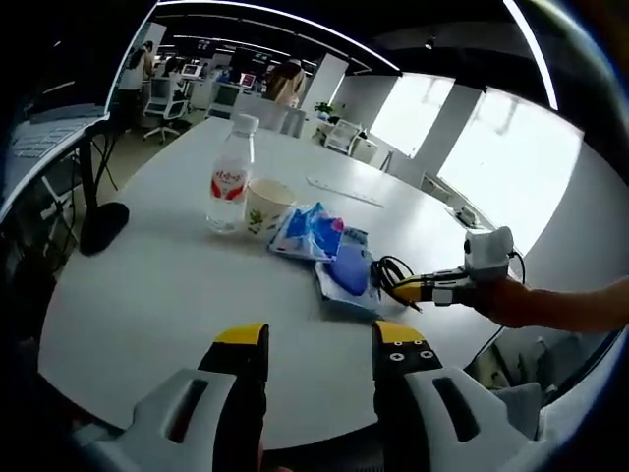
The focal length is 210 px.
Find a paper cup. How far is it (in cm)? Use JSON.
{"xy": [258, 221], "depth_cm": 28.7}
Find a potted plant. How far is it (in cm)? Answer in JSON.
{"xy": [324, 108], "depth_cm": 322.3}
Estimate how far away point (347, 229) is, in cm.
41.3
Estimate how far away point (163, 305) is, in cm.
16.6
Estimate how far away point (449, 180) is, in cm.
251.9
